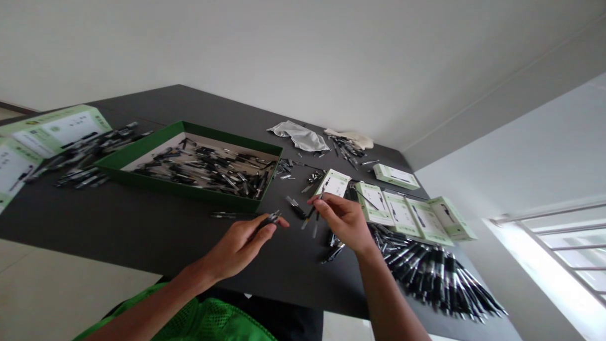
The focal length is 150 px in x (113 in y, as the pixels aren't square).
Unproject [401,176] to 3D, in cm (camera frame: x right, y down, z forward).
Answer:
(36.4, 2.6, 60.7)

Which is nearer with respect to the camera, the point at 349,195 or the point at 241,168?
the point at 241,168

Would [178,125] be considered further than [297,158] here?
No

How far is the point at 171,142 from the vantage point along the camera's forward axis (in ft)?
1.27

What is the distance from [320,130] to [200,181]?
613 millimetres

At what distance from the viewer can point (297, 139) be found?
61.8cm

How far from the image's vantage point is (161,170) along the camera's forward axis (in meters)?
0.34

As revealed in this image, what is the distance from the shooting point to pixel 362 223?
10.03 inches

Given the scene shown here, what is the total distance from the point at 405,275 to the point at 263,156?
503mm

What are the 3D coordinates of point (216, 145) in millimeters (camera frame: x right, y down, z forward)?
(-269, -101, 454)

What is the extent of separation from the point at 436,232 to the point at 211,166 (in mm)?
638

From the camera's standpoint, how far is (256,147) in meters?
0.42

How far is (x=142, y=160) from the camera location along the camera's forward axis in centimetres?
32.0

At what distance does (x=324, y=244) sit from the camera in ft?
1.11

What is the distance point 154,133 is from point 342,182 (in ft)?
1.70

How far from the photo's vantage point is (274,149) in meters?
0.43

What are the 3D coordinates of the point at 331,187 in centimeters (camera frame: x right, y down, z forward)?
(7.9, 6.4, 45.1)

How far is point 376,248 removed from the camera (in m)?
0.25

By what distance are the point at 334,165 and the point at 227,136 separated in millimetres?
377

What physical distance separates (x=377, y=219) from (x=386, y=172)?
0.25 m
